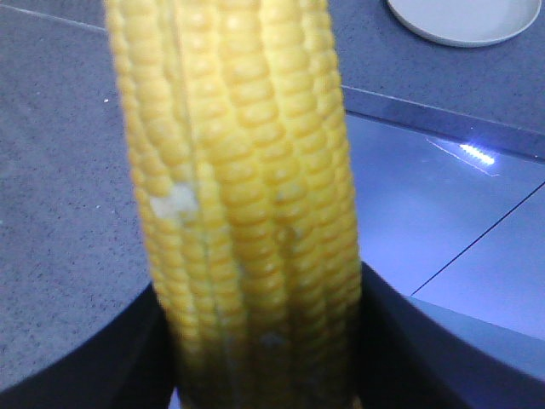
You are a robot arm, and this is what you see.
deeper object, point (419, 181) vs point (432, 251)	point (432, 251)
distance from camera to point (177, 264) (centimetres)	9
real distance point (350, 255) to point (432, 251) (centimetres)	82
point (350, 255) distance from viewpoint (centimetres)	9
point (427, 288) rearward offset from point (159, 126) (centimetres)	86
point (108, 367) depth (centimetres)	7
Distance (point (419, 181), point (108, 367)) (centimetres)	63
point (177, 264) → point (159, 126) length (centimetres)	3
